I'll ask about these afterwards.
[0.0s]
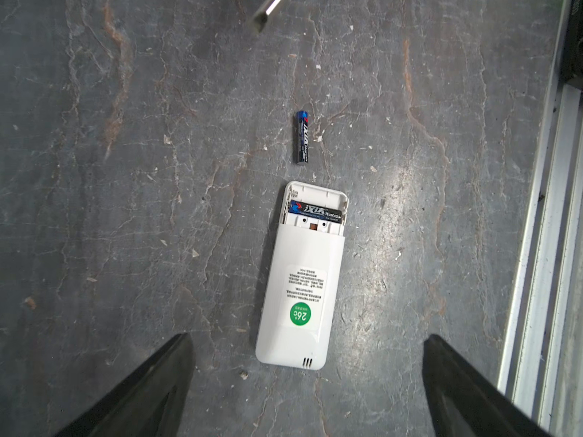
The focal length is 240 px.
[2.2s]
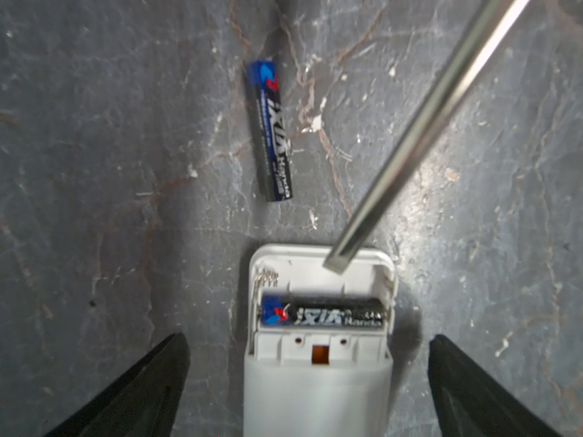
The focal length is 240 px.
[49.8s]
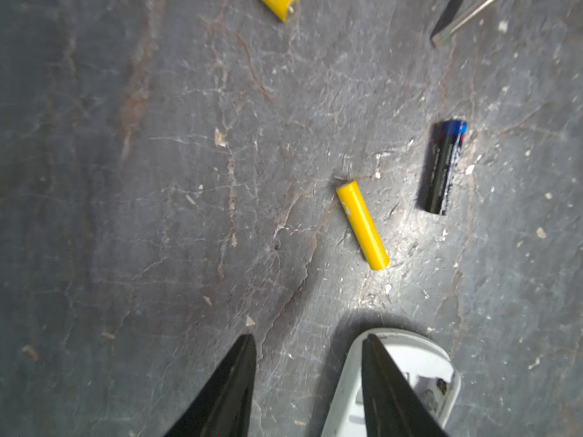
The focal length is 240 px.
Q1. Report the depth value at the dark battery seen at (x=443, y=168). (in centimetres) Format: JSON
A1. {"estimate_cm": 11.2}

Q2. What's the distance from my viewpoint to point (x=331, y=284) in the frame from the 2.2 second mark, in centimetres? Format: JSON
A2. {"estimate_cm": 9.3}

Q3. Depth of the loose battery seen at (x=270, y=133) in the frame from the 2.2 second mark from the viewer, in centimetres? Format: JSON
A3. {"estimate_cm": 7.9}

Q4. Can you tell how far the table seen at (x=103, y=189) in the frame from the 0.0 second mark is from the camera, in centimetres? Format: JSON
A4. {"estimate_cm": 19.4}

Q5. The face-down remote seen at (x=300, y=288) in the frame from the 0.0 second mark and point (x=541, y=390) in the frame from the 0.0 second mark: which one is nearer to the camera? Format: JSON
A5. {"estimate": "face-down remote seen at (x=300, y=288) in the frame from the 0.0 second mark"}

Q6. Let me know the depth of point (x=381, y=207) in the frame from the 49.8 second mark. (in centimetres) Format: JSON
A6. {"estimate_cm": 12.3}

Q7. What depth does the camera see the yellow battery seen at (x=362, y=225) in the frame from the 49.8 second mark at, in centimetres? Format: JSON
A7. {"estimate_cm": 11.5}

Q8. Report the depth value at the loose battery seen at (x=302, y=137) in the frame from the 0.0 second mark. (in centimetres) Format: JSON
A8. {"estimate_cm": 20.2}

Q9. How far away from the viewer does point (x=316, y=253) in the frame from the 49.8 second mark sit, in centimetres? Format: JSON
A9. {"estimate_cm": 12.7}

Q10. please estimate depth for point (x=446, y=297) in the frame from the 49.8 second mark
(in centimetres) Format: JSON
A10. {"estimate_cm": 13.2}

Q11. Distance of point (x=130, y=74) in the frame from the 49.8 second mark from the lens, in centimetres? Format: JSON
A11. {"estimate_cm": 11.3}

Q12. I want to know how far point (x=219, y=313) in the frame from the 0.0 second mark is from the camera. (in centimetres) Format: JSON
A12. {"estimate_cm": 19.5}

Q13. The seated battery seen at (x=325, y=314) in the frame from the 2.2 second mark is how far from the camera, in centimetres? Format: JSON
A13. {"estimate_cm": 8.5}

